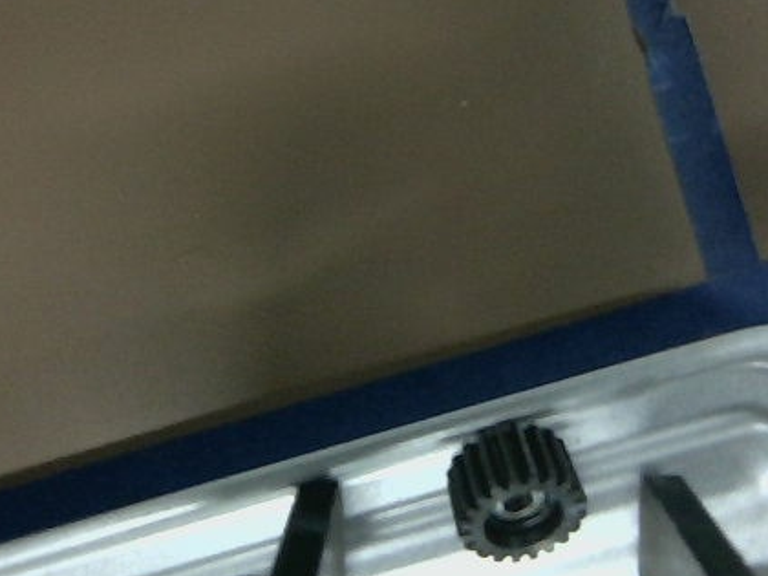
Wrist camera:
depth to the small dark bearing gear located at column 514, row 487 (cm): 13.5
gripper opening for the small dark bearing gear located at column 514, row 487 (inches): 0.8
